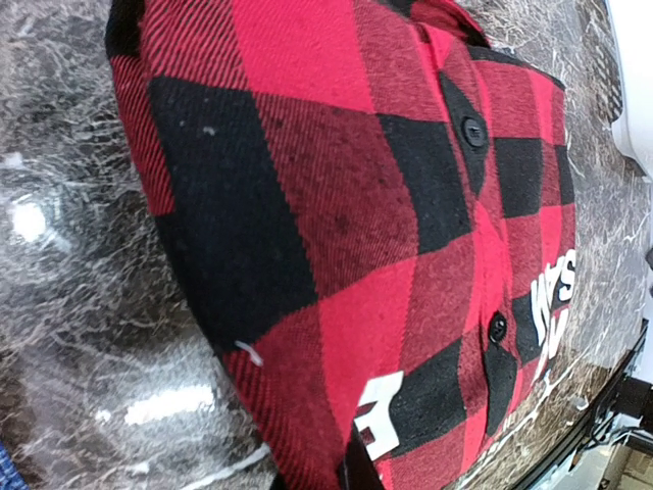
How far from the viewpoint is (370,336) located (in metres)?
0.089

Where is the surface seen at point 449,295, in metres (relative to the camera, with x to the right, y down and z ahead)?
(0.043, 0.016, 0.109)

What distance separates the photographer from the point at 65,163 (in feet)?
0.337

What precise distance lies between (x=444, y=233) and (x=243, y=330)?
0.069 metres

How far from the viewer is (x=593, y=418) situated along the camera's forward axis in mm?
355

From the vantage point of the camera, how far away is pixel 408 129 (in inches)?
4.12

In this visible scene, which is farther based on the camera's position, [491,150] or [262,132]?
[491,150]

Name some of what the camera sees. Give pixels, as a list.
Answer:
- checked cloth (338, 306)

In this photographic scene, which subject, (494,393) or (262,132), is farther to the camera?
(494,393)

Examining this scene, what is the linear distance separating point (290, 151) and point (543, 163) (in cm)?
15.4

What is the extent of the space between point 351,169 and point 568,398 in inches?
15.72

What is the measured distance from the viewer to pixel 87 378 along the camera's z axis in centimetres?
11.2

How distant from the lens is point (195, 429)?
13.3 centimetres

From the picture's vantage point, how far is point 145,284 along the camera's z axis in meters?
0.120

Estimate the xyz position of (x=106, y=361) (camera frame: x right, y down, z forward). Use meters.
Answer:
(-0.083, 0.045, 0.116)

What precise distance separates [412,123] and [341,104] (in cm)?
3.0

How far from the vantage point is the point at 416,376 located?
0.342ft
